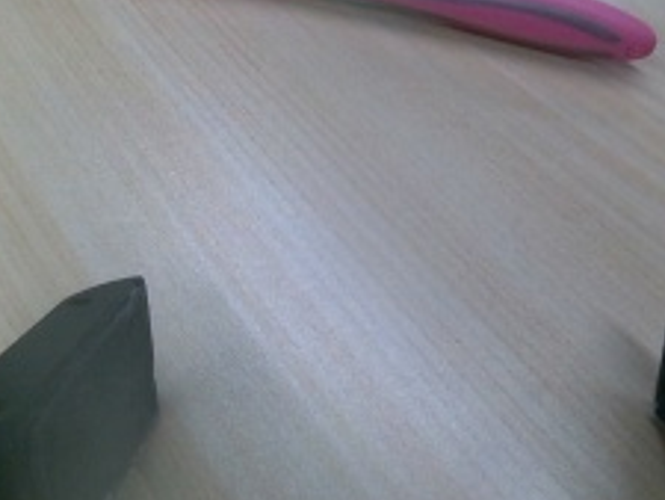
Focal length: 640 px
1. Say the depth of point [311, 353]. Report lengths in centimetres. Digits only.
10.7
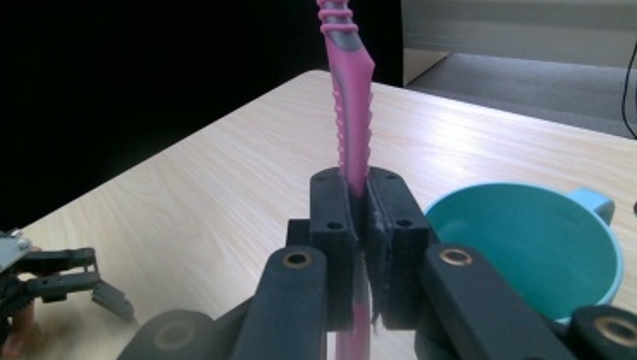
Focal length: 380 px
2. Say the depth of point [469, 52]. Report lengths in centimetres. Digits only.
164.5
